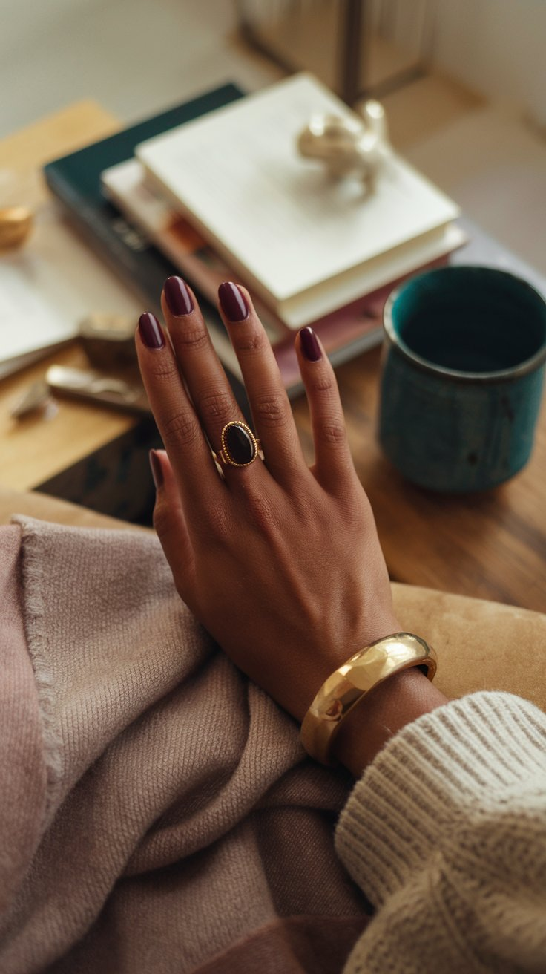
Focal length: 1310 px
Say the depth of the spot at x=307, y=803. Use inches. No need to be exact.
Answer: 20
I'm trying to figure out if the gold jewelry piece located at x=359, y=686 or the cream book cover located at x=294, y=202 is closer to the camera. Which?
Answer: gold jewelry piece
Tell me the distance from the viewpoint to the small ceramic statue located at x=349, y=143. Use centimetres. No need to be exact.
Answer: 69
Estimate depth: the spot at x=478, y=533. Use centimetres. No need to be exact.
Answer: 64
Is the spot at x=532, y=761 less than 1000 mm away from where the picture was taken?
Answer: Yep
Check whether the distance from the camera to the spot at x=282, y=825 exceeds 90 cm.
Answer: Nope
